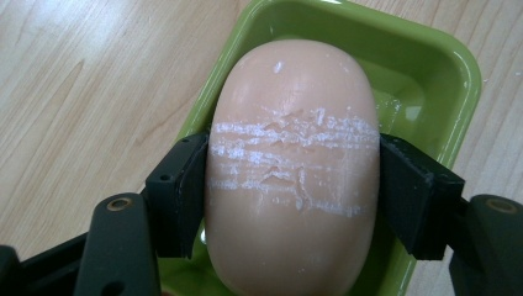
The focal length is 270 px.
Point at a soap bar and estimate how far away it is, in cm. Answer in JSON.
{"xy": [292, 169], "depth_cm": 7.5}
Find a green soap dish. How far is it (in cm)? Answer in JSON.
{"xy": [418, 64], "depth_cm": 10.7}
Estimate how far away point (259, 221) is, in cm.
7.5
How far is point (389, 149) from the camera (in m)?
0.082
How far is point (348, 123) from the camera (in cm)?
7.9
